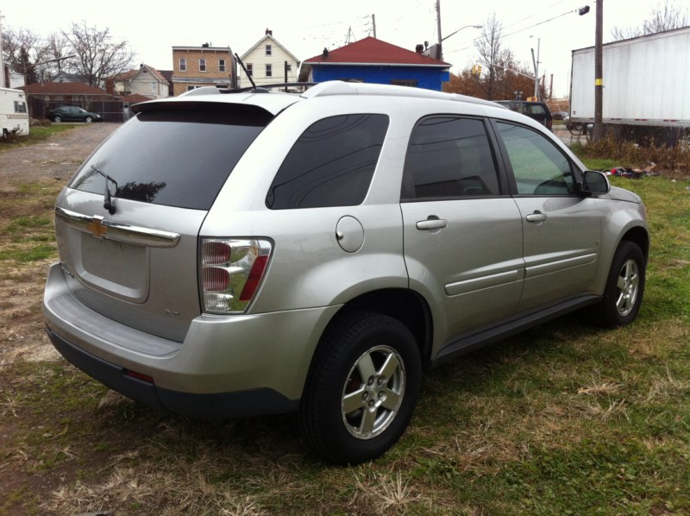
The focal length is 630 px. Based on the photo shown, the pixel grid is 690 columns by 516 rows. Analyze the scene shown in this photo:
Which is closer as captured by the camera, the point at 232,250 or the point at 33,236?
the point at 232,250

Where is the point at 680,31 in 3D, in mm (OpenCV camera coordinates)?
(9223, -6216, 17406)

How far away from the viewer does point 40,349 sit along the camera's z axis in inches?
171

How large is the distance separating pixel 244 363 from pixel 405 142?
4.57ft

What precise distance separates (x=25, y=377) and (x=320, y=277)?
2.40m

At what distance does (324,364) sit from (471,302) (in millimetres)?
1080

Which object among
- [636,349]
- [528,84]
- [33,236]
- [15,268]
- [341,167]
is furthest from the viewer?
[528,84]

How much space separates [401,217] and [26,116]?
28768 millimetres

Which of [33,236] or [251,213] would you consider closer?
[251,213]

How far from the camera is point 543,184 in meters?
4.07

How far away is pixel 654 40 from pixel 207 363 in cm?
2018

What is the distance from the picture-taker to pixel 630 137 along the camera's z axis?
21562 millimetres

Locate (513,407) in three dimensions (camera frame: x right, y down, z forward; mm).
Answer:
(939, 833, 3531)

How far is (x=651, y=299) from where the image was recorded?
5555 mm

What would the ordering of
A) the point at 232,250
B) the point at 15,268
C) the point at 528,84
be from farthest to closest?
the point at 528,84
the point at 15,268
the point at 232,250

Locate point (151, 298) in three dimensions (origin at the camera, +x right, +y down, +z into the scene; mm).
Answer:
(-797, 169, 2609)

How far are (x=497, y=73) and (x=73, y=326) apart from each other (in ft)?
193

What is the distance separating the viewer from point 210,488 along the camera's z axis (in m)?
2.76

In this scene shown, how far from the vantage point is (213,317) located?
2.45m

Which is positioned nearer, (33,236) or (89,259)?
(89,259)

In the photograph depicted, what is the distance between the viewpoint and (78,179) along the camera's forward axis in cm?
322

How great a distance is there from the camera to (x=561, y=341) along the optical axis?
4.63 m

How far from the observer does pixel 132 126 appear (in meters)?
3.25
